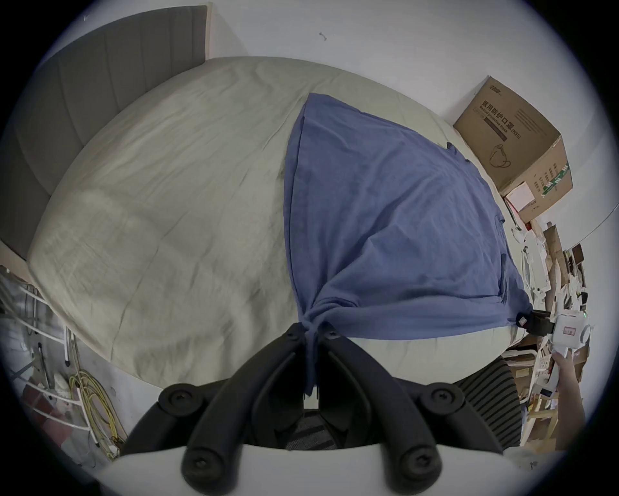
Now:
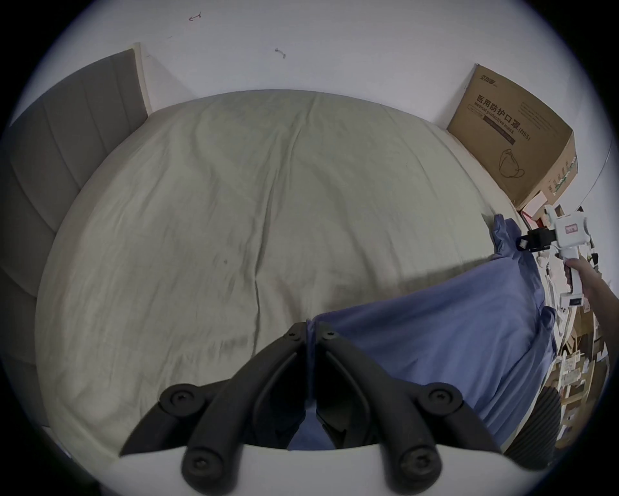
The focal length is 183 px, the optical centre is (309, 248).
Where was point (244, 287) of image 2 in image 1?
[282, 116]
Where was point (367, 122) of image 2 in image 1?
[375, 93]
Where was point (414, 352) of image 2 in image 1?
[369, 162]
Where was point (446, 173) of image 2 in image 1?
[426, 132]
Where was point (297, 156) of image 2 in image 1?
[320, 91]
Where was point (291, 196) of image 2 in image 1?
[313, 101]
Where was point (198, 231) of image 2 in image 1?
[260, 100]
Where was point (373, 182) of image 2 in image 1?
[363, 110]
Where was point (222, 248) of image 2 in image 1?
[273, 106]
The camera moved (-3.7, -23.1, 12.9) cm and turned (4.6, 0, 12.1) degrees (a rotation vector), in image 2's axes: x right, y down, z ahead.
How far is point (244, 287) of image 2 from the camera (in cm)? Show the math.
In image 1: (282, 116)
Lens distortion: too large to triangulate
Estimated depth ≈ 15.6 cm
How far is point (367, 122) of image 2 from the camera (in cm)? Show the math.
In image 1: (375, 93)
Lens distortion: too large to triangulate
Estimated depth ≈ 41.5 cm
